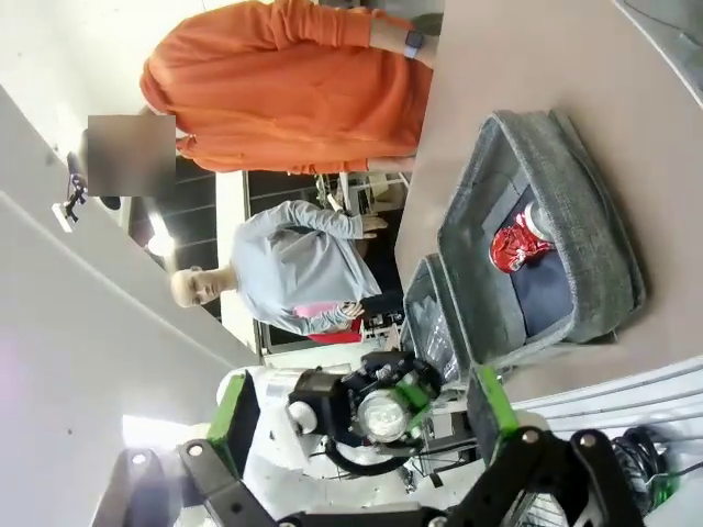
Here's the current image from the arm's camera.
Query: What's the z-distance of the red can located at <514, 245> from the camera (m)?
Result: The camera is 0.429 meters from the red can located at <514, 245>.
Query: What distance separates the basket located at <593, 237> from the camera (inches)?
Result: Roughly 11.2 inches from the viewpoint.
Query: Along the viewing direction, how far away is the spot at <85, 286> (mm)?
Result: 2110 millimeters from the camera.
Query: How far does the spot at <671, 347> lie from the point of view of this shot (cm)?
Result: Looks like 24.9 centimeters.
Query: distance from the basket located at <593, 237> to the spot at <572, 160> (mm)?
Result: 79 millimeters or so.
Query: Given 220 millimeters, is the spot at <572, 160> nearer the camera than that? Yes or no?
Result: no
